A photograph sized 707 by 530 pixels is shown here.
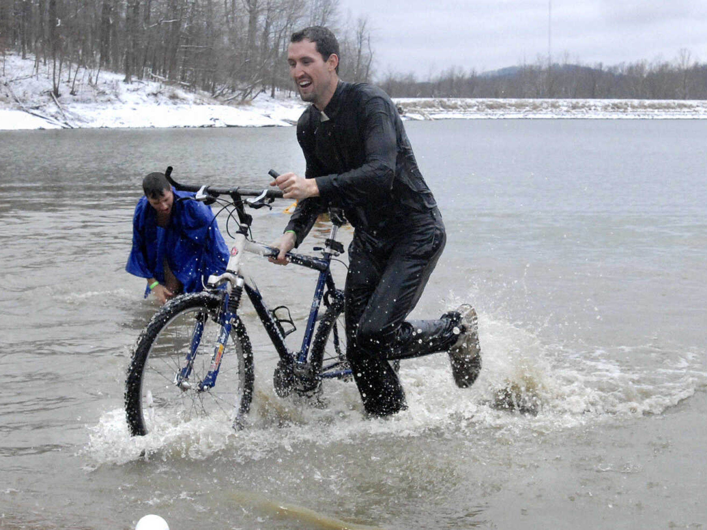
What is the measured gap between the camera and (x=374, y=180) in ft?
14.5

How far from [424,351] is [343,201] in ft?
3.63

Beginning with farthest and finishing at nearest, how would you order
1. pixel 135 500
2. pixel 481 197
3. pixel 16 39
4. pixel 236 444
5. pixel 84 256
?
pixel 16 39
pixel 481 197
pixel 84 256
pixel 236 444
pixel 135 500

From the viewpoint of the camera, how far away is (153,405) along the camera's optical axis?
4748 mm

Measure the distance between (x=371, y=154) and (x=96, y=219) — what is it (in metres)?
10.8

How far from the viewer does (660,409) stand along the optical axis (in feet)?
18.6

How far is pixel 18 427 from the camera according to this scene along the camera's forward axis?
519 centimetres

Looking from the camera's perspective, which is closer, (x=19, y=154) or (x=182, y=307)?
(x=182, y=307)

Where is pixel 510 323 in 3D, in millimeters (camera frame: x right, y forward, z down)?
(1424, 8134, 527)

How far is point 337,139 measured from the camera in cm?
476

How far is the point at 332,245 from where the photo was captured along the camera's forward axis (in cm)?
505

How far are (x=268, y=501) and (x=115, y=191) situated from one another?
15720 millimetres

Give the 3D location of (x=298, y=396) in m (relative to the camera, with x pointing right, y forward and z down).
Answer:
(-0.33, 5.36, 0.78)

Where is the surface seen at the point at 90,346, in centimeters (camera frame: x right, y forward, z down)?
(-203, 702, 63)

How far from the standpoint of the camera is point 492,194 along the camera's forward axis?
19561 millimetres

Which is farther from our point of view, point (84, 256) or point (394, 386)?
point (84, 256)

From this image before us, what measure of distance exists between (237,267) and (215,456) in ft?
3.40

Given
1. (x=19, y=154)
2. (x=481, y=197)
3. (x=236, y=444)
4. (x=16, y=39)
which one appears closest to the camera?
(x=236, y=444)

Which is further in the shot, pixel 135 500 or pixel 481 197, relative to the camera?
pixel 481 197

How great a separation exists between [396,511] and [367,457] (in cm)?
66

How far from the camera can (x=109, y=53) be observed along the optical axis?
7510cm

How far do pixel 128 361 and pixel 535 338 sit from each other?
129 inches

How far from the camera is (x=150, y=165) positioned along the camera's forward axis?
2639 centimetres
